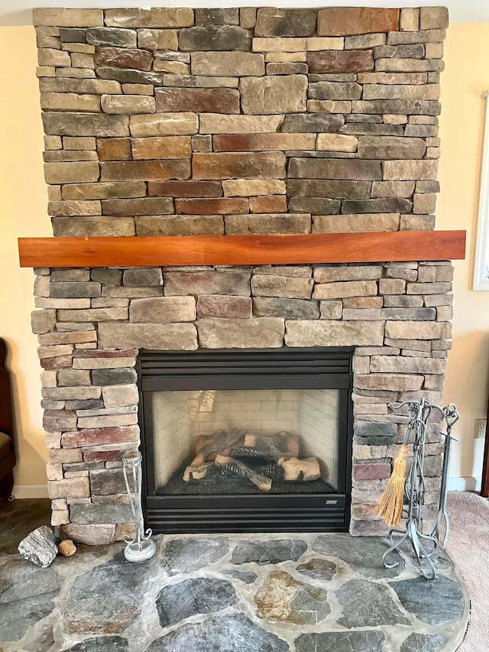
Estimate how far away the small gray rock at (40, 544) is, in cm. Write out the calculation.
Opposite edges: (23, 558), (53, 532)
True size ≈ 17.7 cm
Size in the image = √((53 − 23)² + (558 − 532)²) = 40 px
Focal length ≈ 450 px
Depth = focal length × true size / size in the image = 450 × 17.7 / 40 = 199.1 cm
